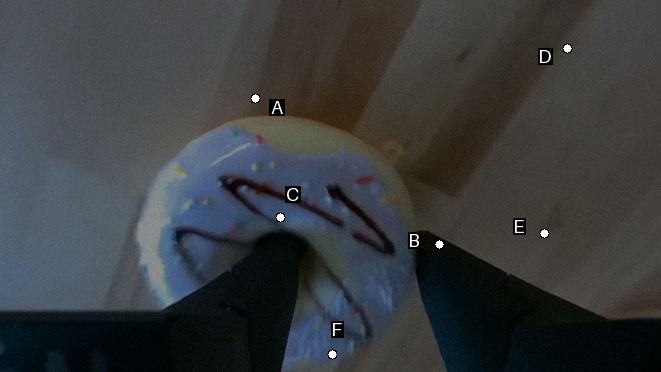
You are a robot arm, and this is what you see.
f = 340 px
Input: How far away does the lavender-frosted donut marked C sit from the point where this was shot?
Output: 8.6 centimeters
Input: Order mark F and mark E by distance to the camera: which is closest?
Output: Mark F
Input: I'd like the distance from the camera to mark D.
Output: 10.0 centimeters
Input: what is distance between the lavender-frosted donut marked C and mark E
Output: 10.0 centimeters
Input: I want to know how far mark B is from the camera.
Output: 9.2 centimeters
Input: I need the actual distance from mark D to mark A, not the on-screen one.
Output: 9.7 centimeters
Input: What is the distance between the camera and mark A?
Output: 10.5 centimeters
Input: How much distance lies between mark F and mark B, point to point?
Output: 4.6 centimeters
